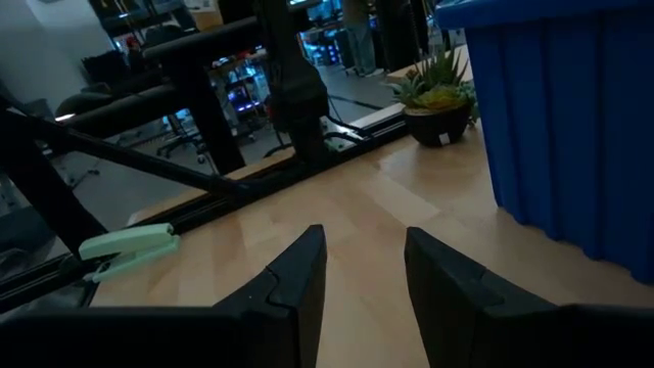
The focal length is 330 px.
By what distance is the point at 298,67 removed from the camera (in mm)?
482

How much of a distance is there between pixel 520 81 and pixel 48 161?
0.531 metres

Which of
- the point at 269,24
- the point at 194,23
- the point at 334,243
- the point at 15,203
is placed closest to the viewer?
the point at 334,243

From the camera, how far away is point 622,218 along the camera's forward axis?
0.219m

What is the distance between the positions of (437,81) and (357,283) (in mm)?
342

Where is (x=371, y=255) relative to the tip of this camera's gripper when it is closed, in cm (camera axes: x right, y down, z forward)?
(3.2, 5.3, 22.9)

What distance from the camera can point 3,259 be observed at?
1.283 metres

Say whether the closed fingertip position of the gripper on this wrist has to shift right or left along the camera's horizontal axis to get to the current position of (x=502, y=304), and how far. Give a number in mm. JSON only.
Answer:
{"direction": "right", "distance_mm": 21}

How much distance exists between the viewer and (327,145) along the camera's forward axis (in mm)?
573

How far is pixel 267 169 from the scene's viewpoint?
582mm

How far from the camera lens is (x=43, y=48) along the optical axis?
396.6cm

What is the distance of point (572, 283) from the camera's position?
24.4cm

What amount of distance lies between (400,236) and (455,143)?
22.3 centimetres

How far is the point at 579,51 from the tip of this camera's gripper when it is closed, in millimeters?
179

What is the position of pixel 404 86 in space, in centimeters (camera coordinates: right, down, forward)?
(11.7, -15.3, 51.6)

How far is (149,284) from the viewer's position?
1.342 ft

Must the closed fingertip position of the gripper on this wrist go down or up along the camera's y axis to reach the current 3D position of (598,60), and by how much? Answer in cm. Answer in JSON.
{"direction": "up", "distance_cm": 8.6}

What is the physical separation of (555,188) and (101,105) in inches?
33.52

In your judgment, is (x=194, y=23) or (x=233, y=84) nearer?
(x=194, y=23)

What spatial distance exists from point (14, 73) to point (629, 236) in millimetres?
5588

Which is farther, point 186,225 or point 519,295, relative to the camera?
point 186,225

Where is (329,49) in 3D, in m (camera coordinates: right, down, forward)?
(0.004, -1.907, 4.671)

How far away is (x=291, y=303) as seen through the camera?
6.1 centimetres

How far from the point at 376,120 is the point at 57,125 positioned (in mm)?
505

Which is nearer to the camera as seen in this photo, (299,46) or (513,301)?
(513,301)

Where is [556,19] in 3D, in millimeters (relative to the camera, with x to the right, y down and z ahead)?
(130, -95, 188)

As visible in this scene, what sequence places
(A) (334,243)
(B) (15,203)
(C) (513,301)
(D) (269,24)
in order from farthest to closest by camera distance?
(B) (15,203)
(D) (269,24)
(A) (334,243)
(C) (513,301)
